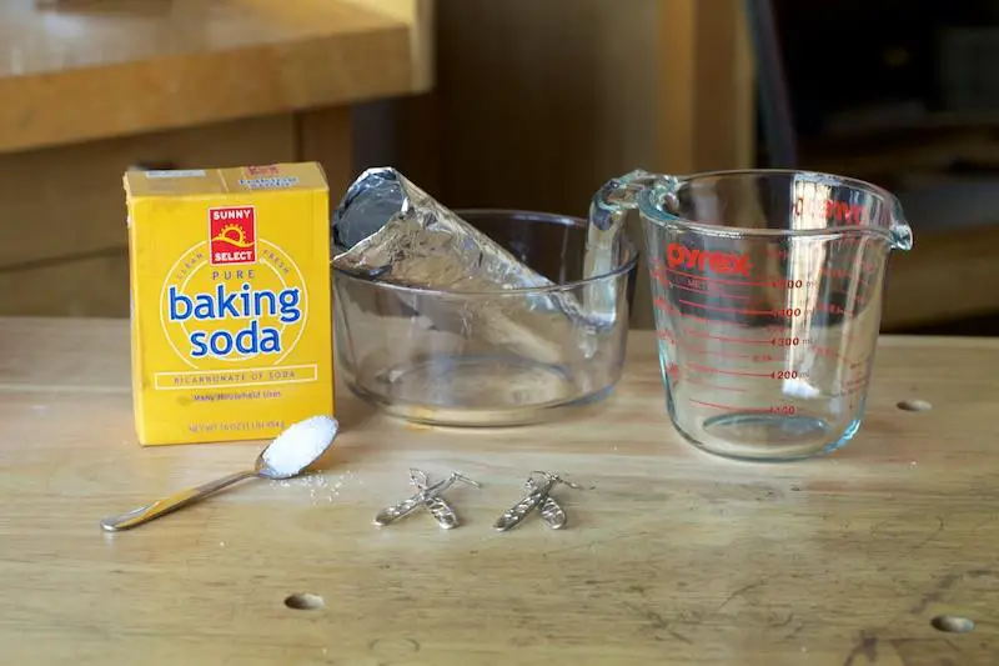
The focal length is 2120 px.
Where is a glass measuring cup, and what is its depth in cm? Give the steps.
Pixel: (763, 300)
Edges: (723, 173), (811, 455)
Size in the image = sqrt((811 - 723)**2 + (455 - 173)**2) = 295 px
Real size ~ 14.4 cm
Depth = focal length * real size / size in the image = 2120 * 14.4 / 295 = 103.5 cm
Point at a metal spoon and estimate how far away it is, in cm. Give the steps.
Pixel: (261, 469)
Edges: (104, 529), (339, 429)
Size in the image = sqrt((339 - 104)**2 + (529 - 429)**2) = 255 px
Real size ~ 11.8 cm
Depth = focal length * real size / size in the image = 2120 * 11.8 / 255 = 98.1 cm
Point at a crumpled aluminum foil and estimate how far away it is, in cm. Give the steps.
Pixel: (458, 265)
Edges: (339, 205), (596, 340)
Size in the image = sqrt((596 - 339)**2 + (340 - 205)**2) = 290 px
Real size ~ 14.6 cm
Depth = focal length * real size / size in the image = 2120 * 14.6 / 290 = 106.7 cm
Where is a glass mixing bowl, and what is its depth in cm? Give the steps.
Pixel: (491, 333)
Edges: (339, 365), (631, 300)
Size in the image = sqrt((631 - 339)**2 + (365 - 300)**2) = 299 px
Real size ~ 15.6 cm
Depth = focal length * real size / size in the image = 2120 * 15.6 / 299 = 110.6 cm
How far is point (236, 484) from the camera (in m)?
0.995
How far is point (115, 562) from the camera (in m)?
0.919
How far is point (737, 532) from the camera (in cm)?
95.2
